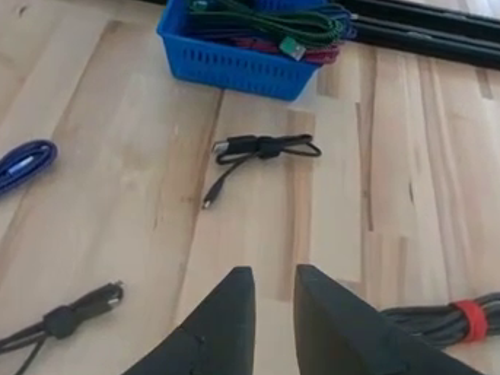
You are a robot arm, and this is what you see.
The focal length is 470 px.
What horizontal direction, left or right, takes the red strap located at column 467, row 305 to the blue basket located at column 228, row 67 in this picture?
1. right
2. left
2

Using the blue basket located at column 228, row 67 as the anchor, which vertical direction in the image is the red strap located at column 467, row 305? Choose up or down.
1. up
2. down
2

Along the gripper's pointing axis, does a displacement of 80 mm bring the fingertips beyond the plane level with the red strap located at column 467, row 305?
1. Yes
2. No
2

